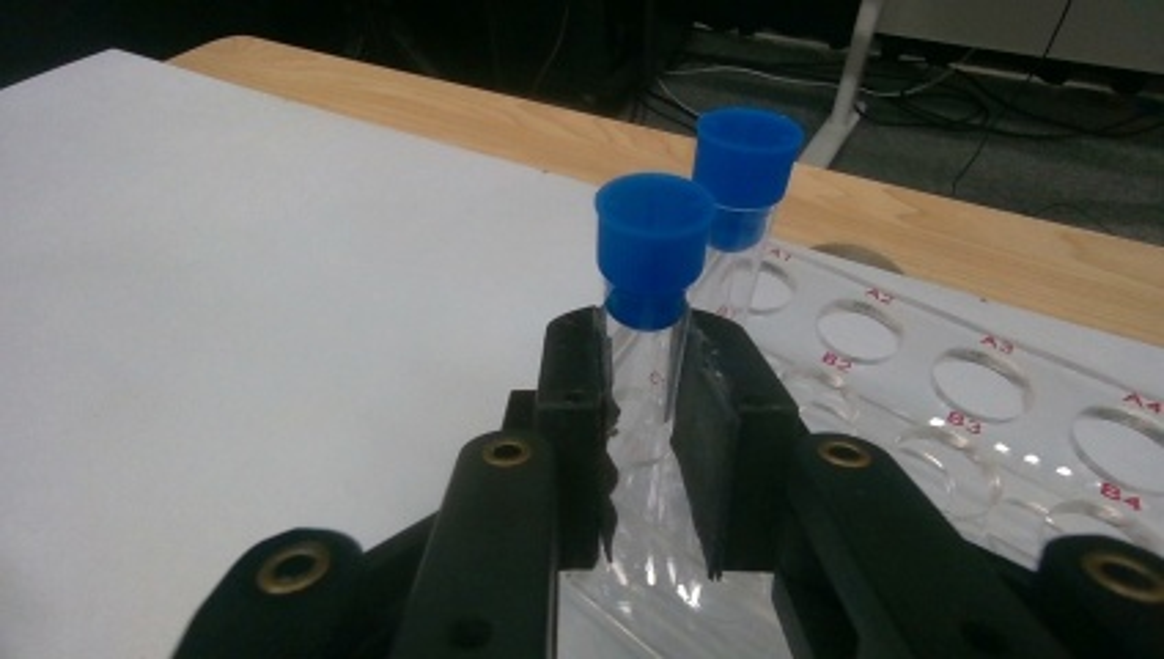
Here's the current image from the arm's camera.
(1) How far is the blue cap located at (657, 210) from where the picture was taken in cm?
Solution: 6.7
(2) For my lab report, what is the width of the blue cap located at (657, 210) in cm?
Solution: 1.2
(3) What's the end-to-end length of the blue cap located at (657, 210) in cm?
Solution: 1.8
